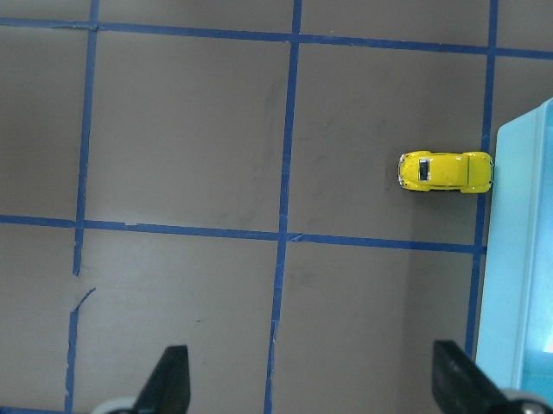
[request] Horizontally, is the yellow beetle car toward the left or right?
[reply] right
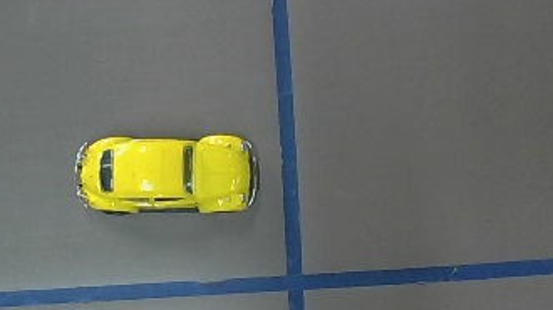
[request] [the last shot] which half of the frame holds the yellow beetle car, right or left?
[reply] left
